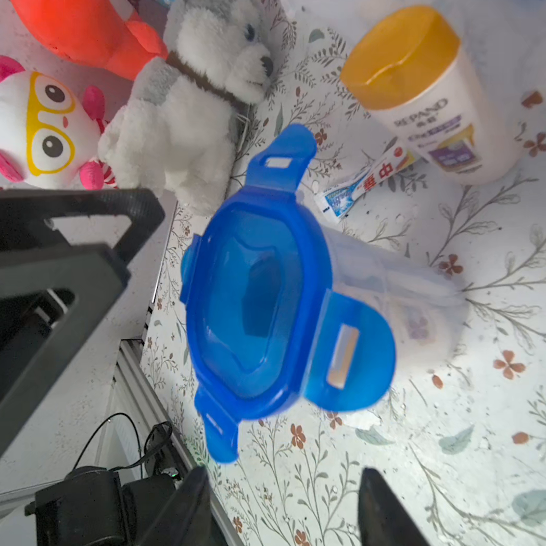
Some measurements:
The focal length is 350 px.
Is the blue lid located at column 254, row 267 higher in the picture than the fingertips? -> Yes.
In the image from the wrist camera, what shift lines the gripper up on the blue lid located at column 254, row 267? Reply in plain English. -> I'd say 1.2 centimeters to the left and 3.4 centimeters up.
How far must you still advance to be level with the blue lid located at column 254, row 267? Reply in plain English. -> Roughly 6.3 centimeters.
